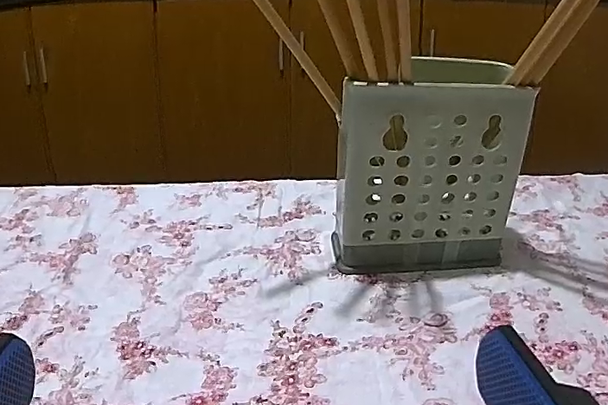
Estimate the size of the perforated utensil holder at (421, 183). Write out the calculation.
True span ≈ 15.6 cm
Edges: (428, 270), (441, 58)
Span in the image = √((441 − 428)² + (270 − 58)²) = 212 px
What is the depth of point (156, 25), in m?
1.45
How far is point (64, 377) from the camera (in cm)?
28.7
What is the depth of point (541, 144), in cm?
159.9
